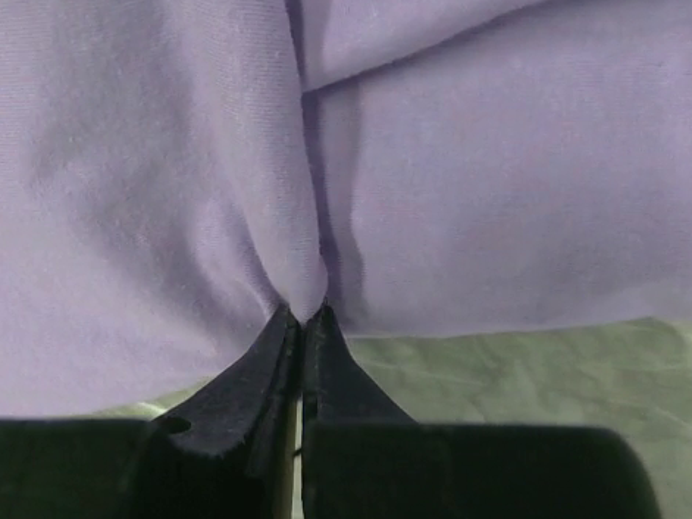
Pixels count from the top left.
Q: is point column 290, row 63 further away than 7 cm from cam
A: Yep.
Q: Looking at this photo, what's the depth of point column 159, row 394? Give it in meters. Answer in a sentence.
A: The range from the camera to point column 159, row 394 is 0.164 m.
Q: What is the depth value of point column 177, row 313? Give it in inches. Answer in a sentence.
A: Seen from the camera, point column 177, row 313 lies at a depth of 5.7 in.
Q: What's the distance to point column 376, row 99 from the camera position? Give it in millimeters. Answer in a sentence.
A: In this image, the depth of point column 376, row 99 is roughly 122 mm.
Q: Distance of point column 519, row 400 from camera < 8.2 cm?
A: Nope.
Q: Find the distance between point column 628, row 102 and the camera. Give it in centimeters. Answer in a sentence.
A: Looking through the camera, point column 628, row 102 is about 11.0 cm away.
